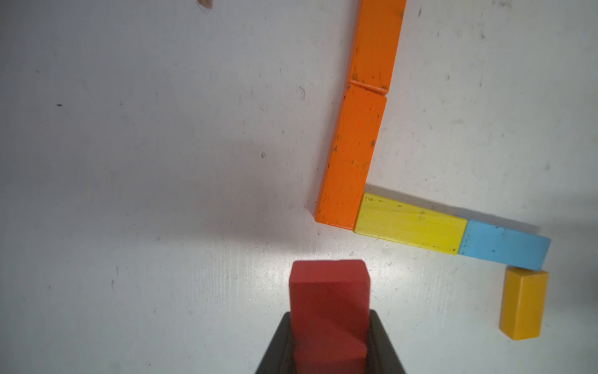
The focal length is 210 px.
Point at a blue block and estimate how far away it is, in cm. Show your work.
Location: (503, 242)
Endpoints: (500, 262), (508, 228)
Size in pixels = sqrt((508 - 500)^2 + (262 - 228)^2) = 35 px
Real size: about 2.7 cm
Depth = focal length * real size / size in pixels = 210 * 2.7 / 35 = 16.2 cm
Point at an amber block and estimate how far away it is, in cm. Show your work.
Location: (522, 304)
Endpoints: (519, 340), (527, 269)
Size in pixels = sqrt((527 - 519)^2 + (340 - 269)^2) = 71 px
Real size: about 6.3 cm
Depth = focal length * real size / size in pixels = 210 * 6.3 / 71 = 18.6 cm
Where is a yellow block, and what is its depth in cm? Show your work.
Location: (409, 223)
Endpoints: (405, 243), (415, 206)
Size in pixels = sqrt((415 - 405)^2 + (243 - 206)^2) = 38 px
Real size: about 2.7 cm
Depth = focal length * real size / size in pixels = 210 * 2.7 / 38 = 14.9 cm
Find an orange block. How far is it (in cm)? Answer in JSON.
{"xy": [349, 155], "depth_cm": 14.3}
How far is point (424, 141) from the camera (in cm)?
16.2
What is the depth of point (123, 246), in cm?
14.4
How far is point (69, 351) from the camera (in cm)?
15.0
